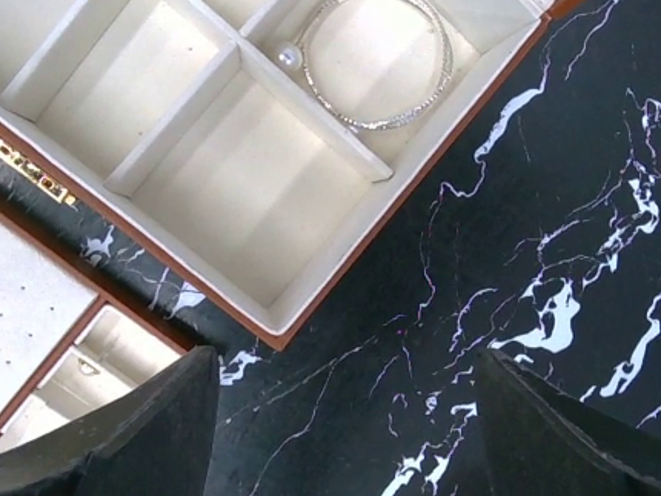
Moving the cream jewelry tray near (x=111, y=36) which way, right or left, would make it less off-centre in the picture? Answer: right
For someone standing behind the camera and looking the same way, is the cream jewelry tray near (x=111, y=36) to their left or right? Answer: left
